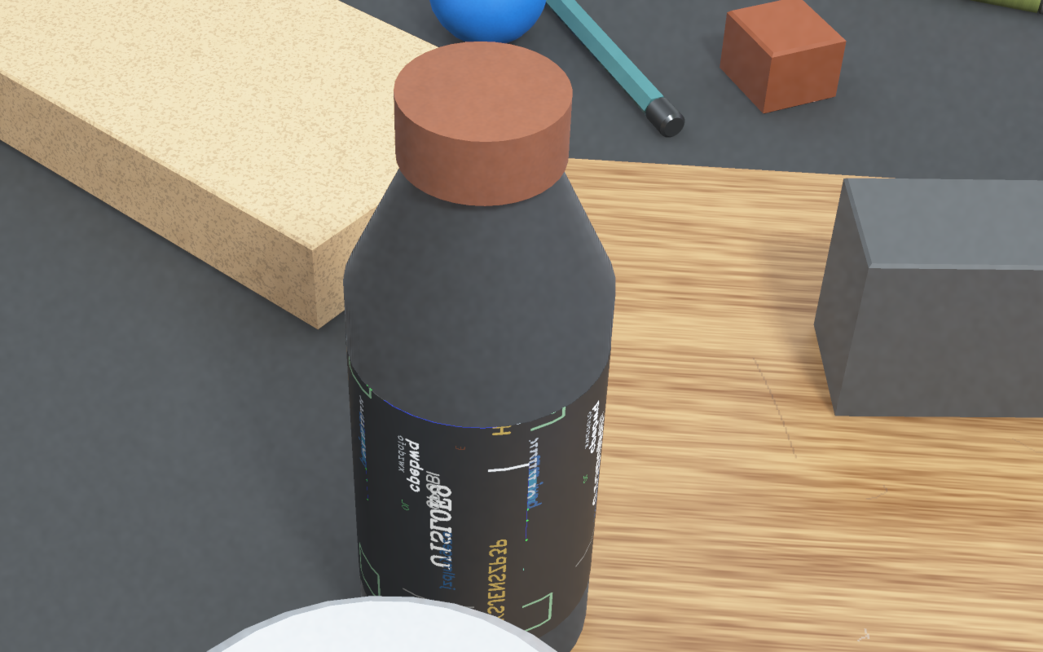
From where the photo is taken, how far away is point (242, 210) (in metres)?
0.42

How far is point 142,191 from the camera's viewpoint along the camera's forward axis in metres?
0.45

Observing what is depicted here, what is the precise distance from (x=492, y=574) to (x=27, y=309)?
180 millimetres

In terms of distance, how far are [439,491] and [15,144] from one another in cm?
24.0

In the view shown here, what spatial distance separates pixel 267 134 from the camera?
442mm

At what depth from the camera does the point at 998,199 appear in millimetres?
394

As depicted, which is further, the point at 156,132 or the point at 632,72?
the point at 632,72

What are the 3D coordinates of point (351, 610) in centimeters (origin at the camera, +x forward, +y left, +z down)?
(20.8, 2.2, 3.7)

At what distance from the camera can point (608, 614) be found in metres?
0.36

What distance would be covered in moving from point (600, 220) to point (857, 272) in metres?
0.10

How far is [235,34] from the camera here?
47.9 cm

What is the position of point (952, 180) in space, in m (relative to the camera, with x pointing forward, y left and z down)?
(0.399, -0.107, -0.036)

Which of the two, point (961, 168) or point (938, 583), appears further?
point (961, 168)

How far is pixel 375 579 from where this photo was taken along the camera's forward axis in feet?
1.09

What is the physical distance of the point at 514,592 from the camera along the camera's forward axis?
1.053 feet

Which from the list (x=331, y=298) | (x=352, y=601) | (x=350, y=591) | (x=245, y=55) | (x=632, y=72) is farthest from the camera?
(x=632, y=72)

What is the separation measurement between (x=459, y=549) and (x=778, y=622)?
0.09 m

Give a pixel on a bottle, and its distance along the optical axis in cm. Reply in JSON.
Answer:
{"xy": [480, 348], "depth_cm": 27.7}
